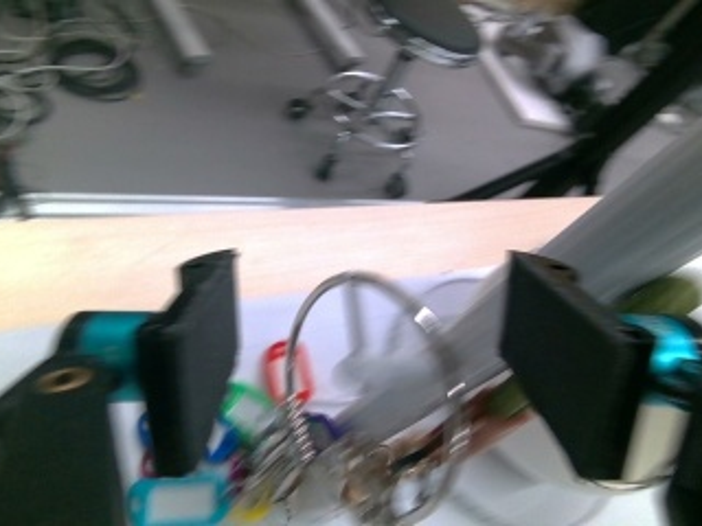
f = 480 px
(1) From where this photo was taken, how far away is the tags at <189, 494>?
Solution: around 21.4cm
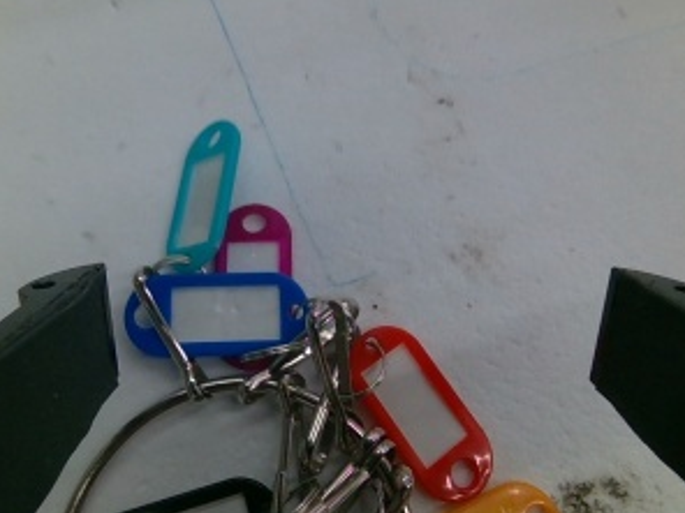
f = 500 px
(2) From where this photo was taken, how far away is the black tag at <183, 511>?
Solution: around 11.9cm
